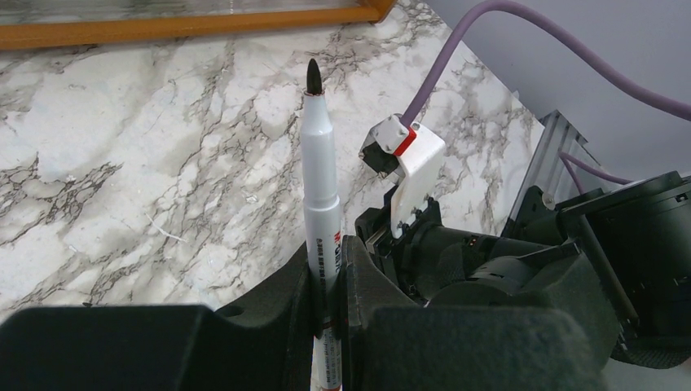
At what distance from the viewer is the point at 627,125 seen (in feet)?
2.018

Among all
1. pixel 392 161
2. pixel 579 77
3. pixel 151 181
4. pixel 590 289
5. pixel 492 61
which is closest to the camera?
pixel 590 289

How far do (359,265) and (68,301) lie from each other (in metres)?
0.267

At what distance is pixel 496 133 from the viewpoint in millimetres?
574

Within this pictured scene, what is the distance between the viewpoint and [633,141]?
0.628 m

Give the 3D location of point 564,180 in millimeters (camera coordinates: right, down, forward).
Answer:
(377, -34, 614)

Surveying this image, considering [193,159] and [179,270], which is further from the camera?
[193,159]

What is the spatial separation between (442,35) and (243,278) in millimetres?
523

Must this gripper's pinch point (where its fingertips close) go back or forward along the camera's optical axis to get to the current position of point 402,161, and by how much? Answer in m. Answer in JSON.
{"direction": "forward", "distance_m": 0.082}

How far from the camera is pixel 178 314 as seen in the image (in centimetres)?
3.3

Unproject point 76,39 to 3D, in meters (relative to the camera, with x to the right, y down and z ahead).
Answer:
(-0.240, -0.141, 0.308)

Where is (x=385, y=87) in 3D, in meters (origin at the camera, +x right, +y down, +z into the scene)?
(0.050, -0.157, 0.492)

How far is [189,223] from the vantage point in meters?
0.316

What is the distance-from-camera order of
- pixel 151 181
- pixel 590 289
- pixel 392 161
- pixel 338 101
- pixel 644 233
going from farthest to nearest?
pixel 338 101, pixel 151 181, pixel 392 161, pixel 644 233, pixel 590 289

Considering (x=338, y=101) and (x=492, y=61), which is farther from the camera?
(x=492, y=61)

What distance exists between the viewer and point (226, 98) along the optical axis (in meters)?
0.375

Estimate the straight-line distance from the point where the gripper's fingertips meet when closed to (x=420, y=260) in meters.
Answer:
0.123

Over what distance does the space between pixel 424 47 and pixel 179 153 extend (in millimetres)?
419

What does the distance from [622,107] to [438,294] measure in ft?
2.117

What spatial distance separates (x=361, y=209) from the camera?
40.4 centimetres

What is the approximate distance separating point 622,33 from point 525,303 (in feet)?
1.987

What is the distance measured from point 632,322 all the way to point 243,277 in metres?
0.280

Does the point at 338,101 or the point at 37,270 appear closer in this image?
the point at 37,270

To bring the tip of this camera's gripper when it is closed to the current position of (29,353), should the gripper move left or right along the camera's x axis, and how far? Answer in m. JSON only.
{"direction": "left", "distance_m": 0.021}

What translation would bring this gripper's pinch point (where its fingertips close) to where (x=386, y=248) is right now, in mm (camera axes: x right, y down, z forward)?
(33, 15, 96)

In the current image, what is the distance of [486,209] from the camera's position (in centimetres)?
49.9

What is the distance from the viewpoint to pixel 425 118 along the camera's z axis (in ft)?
1.667
